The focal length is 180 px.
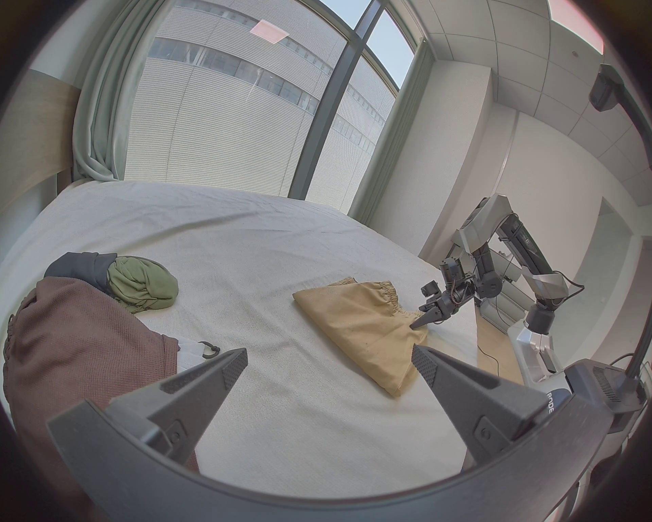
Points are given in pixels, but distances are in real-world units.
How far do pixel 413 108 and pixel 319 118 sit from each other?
4.319 ft

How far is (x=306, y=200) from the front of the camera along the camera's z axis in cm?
161.0

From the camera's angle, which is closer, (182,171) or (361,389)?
(361,389)

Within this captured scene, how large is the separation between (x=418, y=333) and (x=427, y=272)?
68.6cm

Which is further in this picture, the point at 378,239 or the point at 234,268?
the point at 378,239

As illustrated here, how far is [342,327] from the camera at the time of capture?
0.935 feet

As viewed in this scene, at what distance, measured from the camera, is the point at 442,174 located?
5.439ft

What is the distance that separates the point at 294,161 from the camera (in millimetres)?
1403

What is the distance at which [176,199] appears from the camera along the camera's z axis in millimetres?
559

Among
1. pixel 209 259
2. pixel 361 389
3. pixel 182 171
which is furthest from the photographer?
pixel 182 171

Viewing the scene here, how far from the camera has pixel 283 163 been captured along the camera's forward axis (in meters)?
1.35

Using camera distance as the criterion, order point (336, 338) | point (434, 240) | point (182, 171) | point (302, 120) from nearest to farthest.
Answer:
1. point (336, 338)
2. point (182, 171)
3. point (302, 120)
4. point (434, 240)

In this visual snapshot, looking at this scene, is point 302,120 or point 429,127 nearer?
point 302,120

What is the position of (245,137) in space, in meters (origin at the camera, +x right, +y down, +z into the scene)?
(-0.565, -0.869, 1.015)

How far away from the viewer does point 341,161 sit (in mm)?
1622

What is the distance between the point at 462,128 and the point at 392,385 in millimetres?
2519

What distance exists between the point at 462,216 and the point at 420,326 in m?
2.58

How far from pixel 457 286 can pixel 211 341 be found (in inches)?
19.18

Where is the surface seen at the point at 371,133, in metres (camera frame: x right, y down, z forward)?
(0.497, -1.399, 1.653)

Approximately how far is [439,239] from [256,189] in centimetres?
243.9

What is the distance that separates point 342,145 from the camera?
60.00 inches

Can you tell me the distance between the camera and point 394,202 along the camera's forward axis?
2043 mm

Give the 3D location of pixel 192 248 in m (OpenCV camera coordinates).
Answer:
(-0.317, -0.031, 0.356)
